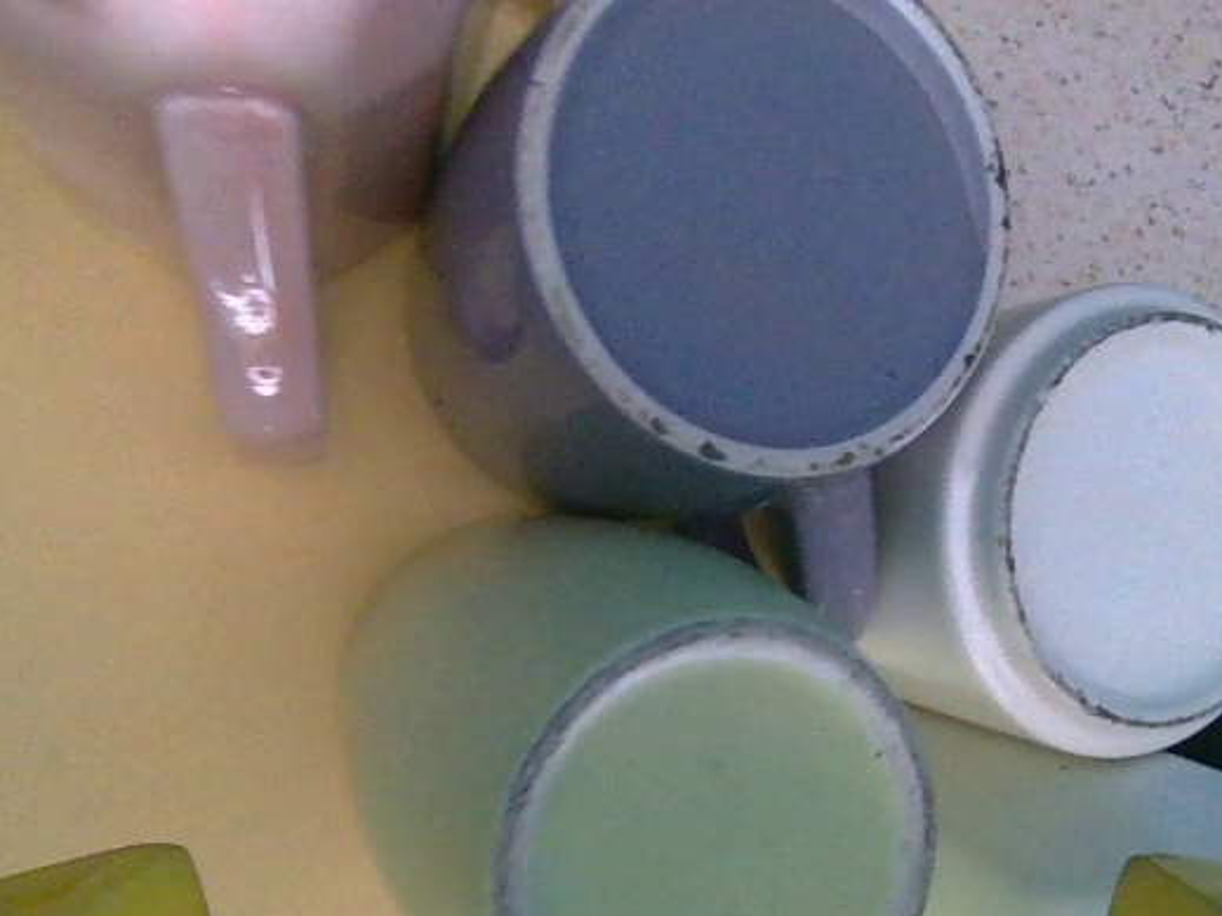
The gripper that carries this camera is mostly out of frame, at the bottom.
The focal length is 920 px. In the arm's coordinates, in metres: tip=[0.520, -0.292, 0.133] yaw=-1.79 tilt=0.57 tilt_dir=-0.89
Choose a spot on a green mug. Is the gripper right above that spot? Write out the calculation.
Green mug: pixel (643, 787)
Going straight down, the gripper lands at: (622, 869)
Gap right in the picture ≈ 0.002 m
Gap up in the picture ≈ 0.010 m
Picture right, in the arm's axes = (cos(yaw), sin(yaw)) = (cos(-1.79), sin(-1.79)) = (-0.217, -0.976)
Picture up, in the arm's axes = (-sin(yaw), cos(yaw)) = (0.976, -0.217)
Move = gap right * picture right + gap up * picture up = 0.002 * (-0.217, -0.976) + 0.010 * (0.976, -0.217) = (0.009, -0.004) m
Goal = tip + move = (0.520, -0.292) + (0.009, -0.004) = (0.529, -0.296) m
Length of the move = sqrt(0.009^2 + (-0.004)^2) = 0.010 m
Lined up (within 0.02 m)? 0.010 < 0.02, so yes
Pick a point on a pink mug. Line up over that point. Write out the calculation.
Pink mug: pixel (255, 135)
Going straight down, the gripper lands at: (622, 869)
Gap right in the picture ≈ -0.038 m
Gap up in the picture ≈ 0.083 m
Picture right, in the arm's axes = (cos(yaw), sin(yaw)) = (cos(-1.79), sin(-1.79)) = (-0.217, -0.976)
Picture up, in the arm's axes = (-sin(yaw), cos(yaw)) = (0.976, -0.217)
Move = gap right * picture right + gap up * picture up = -0.038 * (-0.217, -0.976) + 0.083 * (0.976, -0.217) = (0.089, 0.019) m
Goal = tip + move = (0.520, -0.292) + (0.089, 0.019) = (0.609, -0.273) m
Length of the move = sqrt(0.089^2 + 0.019^2) = 0.091 m
Lined up to begin with (within 0.02 m)? 0.091 >= 0.02, so no
